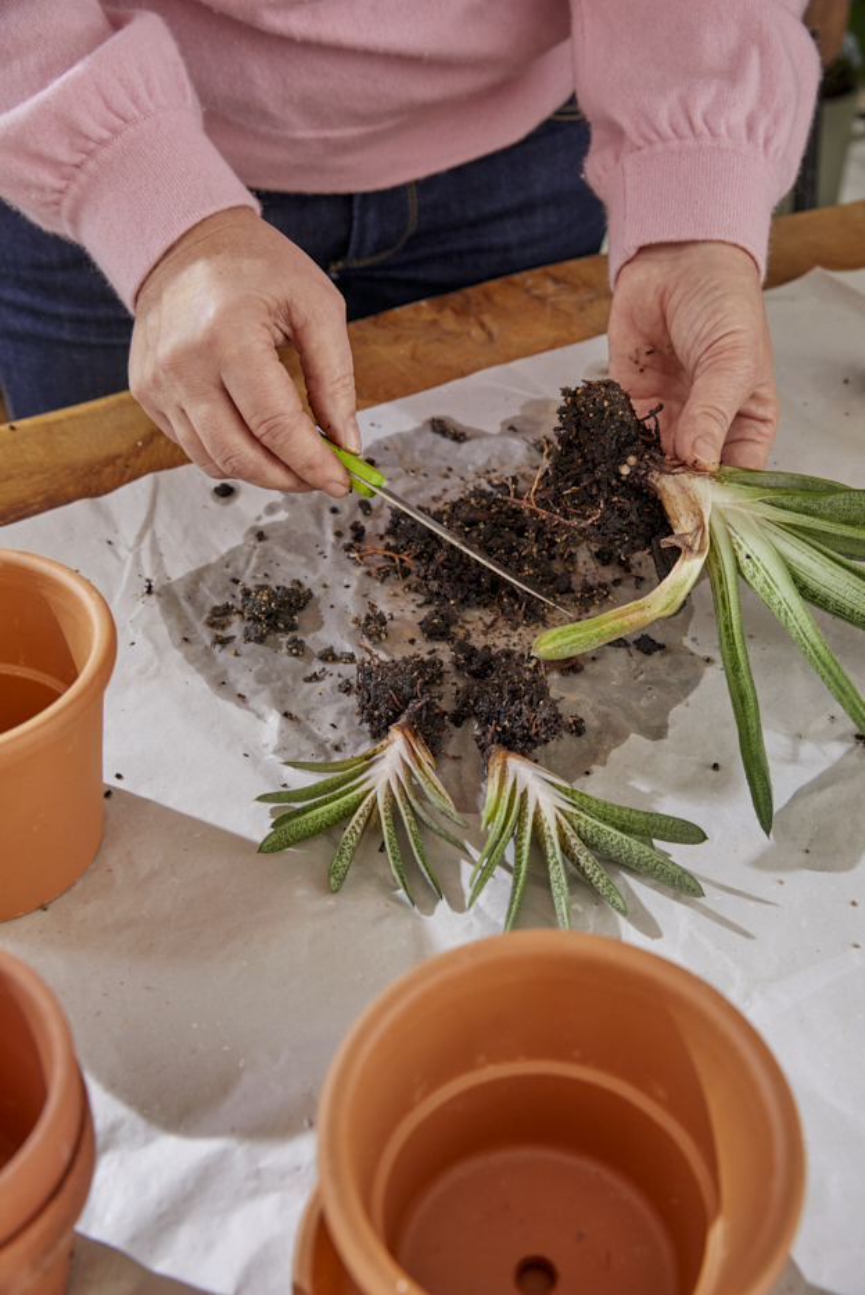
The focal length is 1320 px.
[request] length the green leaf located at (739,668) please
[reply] Approximately 0.137 m.
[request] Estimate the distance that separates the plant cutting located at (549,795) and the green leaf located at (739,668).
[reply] Straight line: 0.098 m.
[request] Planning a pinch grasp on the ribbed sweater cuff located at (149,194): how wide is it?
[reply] 0.073 m, roughly.
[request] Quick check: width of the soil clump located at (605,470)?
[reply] 0.058 m, roughly.
